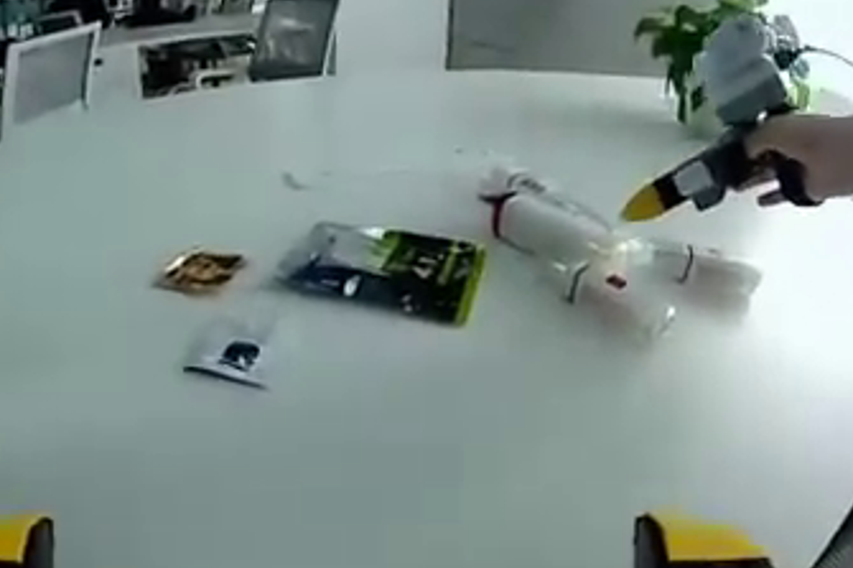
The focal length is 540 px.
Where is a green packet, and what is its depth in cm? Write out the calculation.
Location: (411, 273)
Opposite edges: (298, 246), (477, 287)
Apparent span = sqrt((477 - 298)^2 + (287 - 246)^2) = 184 px
True span ≈ 15.8 cm
Depth = focal length * true span / apparent span = 540 * 15.8 / 184 = 46.4 cm
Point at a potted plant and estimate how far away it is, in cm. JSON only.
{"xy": [678, 31], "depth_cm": 84.8}
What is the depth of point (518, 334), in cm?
37.1
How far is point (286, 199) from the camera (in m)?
0.563
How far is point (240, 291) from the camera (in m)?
0.418
